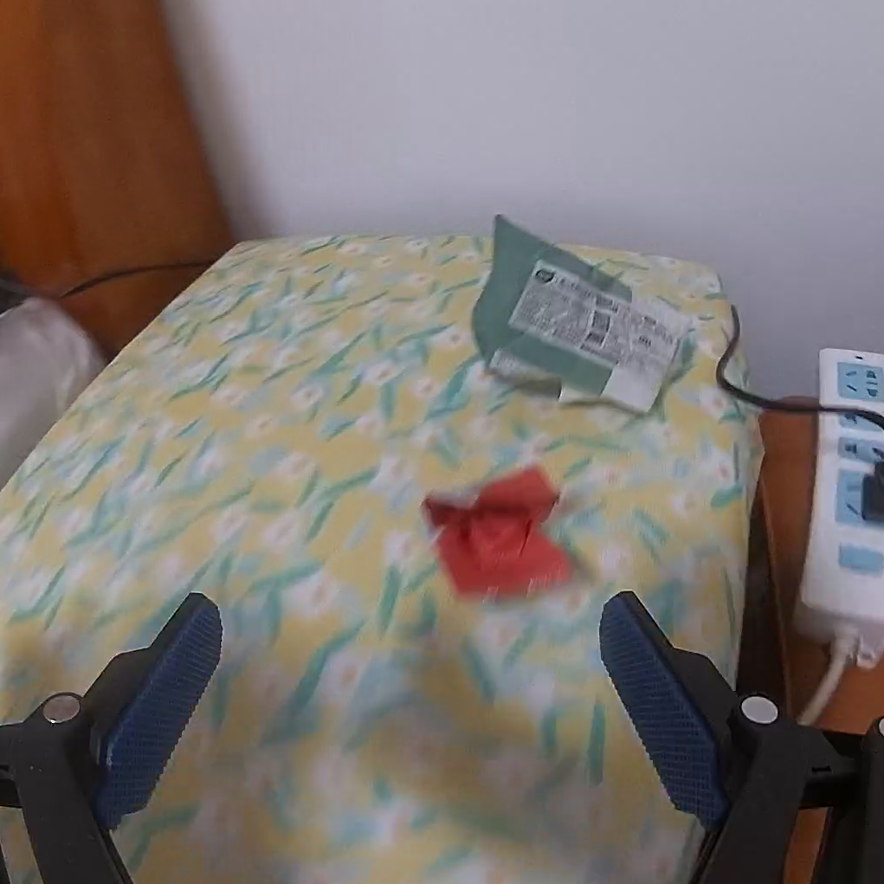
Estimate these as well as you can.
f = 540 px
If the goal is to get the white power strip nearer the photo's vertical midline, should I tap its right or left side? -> Right
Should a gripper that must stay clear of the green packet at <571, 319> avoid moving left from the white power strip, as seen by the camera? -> Yes
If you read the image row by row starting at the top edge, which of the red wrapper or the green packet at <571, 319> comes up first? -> The green packet
